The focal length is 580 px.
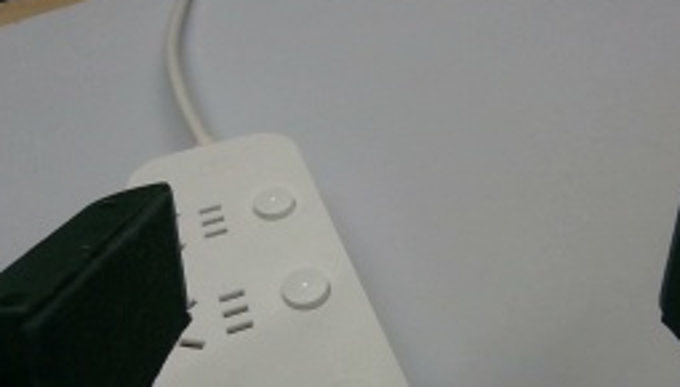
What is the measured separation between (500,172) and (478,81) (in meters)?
0.080

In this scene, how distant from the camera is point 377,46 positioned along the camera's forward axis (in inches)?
14.25

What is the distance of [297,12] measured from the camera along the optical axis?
1.345 feet

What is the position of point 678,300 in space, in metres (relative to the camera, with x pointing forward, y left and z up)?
(0.088, -0.055, -0.017)

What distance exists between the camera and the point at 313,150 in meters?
0.287

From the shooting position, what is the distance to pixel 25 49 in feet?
1.323

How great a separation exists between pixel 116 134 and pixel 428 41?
0.615ft

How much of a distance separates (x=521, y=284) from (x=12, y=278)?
0.580 feet

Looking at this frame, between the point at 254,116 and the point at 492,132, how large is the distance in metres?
0.125

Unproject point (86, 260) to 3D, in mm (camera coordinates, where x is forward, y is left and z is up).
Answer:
(77, 32, -9)

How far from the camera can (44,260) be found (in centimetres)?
7.8

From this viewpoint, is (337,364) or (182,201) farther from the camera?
(182,201)

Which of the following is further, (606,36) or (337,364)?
(606,36)

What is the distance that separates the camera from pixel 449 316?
204mm

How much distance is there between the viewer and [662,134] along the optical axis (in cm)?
26.9

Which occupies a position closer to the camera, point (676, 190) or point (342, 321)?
point (342, 321)

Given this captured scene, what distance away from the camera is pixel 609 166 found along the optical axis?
256 mm

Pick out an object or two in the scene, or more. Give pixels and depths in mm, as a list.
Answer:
- power strip (286, 369): 160 mm
